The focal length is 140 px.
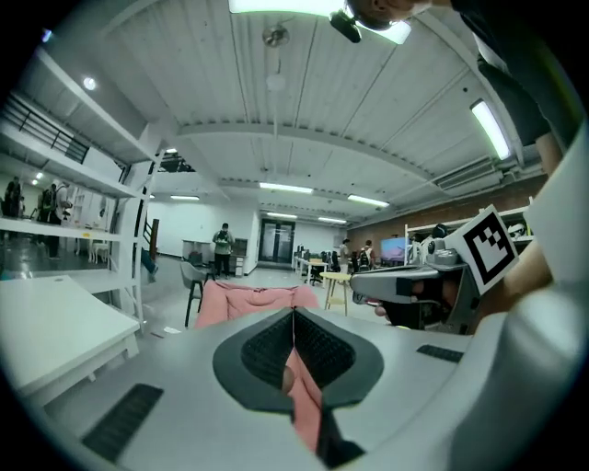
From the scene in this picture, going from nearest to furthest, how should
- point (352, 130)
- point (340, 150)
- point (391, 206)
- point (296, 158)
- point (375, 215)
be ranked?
point (352, 130), point (340, 150), point (296, 158), point (391, 206), point (375, 215)

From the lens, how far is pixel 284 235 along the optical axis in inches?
198.41

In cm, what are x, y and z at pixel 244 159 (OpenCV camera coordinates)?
(-105.7, -169.8, 273.5)

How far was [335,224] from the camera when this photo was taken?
5.105 meters

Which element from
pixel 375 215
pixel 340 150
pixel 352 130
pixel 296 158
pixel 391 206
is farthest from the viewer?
pixel 375 215

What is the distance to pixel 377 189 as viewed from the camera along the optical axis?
334.5 centimetres

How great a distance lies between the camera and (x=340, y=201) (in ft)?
14.447

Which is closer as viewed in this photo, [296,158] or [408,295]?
[408,295]

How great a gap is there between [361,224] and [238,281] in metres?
4.671

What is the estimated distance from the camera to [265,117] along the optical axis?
1.649m

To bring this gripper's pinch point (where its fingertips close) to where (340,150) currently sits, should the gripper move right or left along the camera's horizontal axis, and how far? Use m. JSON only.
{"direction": "right", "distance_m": 0.870}

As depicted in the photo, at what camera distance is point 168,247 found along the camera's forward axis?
4242mm

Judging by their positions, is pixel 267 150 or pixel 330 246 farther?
pixel 330 246

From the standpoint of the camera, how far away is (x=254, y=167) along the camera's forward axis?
3055 millimetres

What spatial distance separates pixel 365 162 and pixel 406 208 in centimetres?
272.9

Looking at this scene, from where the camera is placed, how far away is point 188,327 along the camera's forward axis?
133.7 centimetres

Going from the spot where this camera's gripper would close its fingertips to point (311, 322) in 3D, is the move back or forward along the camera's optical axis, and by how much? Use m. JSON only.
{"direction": "back", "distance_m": 0.025}

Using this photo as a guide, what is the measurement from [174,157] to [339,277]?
20.233ft

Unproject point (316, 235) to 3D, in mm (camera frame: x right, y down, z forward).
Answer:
(854, -64, 5003)

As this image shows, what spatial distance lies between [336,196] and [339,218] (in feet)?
3.677

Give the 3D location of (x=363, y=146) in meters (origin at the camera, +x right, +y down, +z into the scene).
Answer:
(1.192, -1.510, 1.939)

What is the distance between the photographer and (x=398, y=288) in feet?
0.369

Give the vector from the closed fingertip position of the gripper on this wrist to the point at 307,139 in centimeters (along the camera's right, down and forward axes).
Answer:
(22.1, -151.9, 172.2)

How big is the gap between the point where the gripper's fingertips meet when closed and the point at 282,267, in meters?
5.114

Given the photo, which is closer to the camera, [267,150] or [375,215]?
[267,150]

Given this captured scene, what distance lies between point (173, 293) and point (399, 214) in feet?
21.134

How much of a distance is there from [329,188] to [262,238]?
9.382 feet
